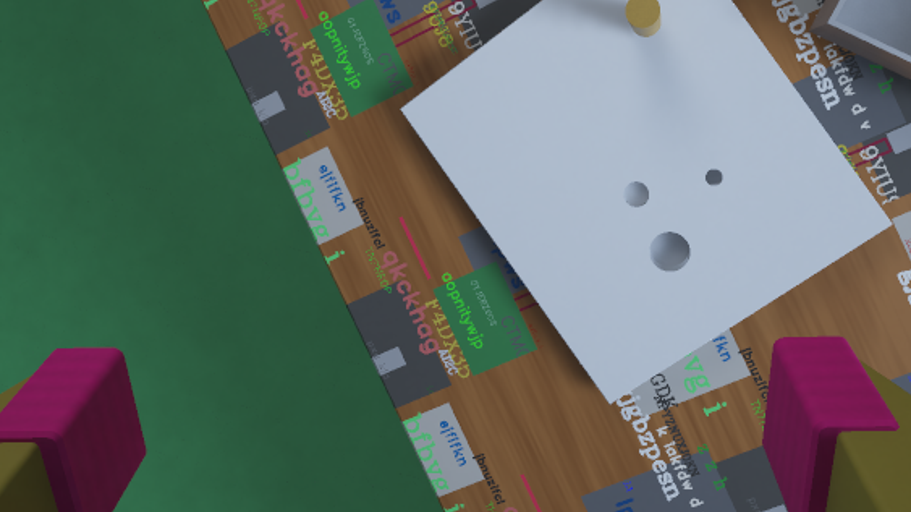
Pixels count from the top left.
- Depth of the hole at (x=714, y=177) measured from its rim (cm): 0.9 cm
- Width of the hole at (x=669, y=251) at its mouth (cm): 2.0 cm
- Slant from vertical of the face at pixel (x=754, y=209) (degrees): 90 deg
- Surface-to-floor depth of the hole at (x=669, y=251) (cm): 1.3 cm
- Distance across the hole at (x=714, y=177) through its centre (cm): 0.8 cm
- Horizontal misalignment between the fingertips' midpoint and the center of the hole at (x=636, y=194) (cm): 1.7 cm
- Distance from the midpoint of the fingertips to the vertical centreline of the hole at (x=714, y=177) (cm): 4.9 cm
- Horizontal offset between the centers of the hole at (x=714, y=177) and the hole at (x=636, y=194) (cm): 3.8 cm
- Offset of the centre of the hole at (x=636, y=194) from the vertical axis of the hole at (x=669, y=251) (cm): 3.3 cm
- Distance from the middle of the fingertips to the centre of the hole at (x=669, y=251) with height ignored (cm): 5.0 cm
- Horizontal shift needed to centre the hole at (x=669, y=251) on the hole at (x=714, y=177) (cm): 4.2 cm
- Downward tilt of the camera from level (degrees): 73 deg
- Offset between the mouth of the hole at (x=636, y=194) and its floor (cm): 0.6 cm
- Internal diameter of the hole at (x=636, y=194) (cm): 1.3 cm
